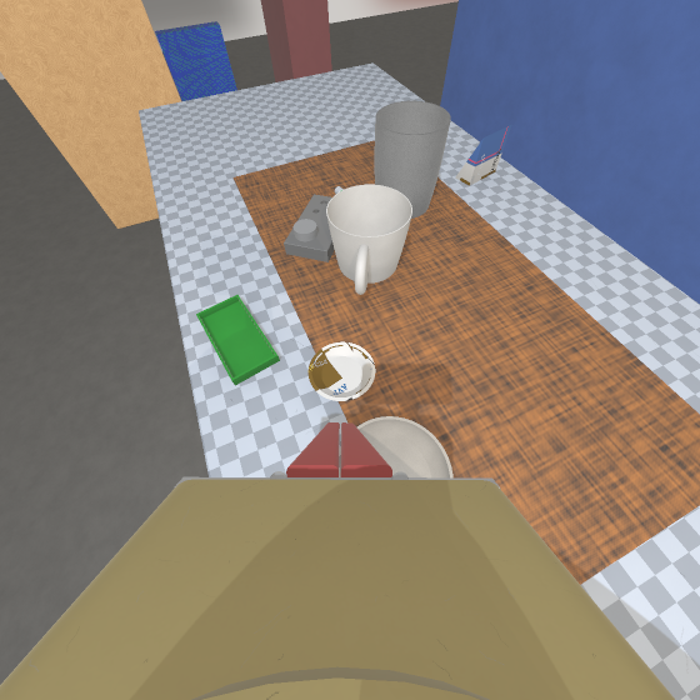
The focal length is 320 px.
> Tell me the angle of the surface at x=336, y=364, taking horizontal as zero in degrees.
1
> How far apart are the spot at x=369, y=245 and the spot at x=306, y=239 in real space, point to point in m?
0.101
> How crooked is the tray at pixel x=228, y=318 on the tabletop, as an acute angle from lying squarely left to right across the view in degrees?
56
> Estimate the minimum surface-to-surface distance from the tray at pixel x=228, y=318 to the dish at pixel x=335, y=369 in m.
0.033
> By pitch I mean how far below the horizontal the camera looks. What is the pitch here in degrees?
58
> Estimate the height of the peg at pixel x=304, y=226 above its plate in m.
0.011
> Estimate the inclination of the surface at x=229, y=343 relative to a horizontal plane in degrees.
0
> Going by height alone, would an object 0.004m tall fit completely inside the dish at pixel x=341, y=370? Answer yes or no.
yes
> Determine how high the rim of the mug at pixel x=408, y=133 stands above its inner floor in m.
0.097
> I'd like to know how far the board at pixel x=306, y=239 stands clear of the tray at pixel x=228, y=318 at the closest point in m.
0.084
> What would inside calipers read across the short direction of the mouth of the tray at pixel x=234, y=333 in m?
0.043
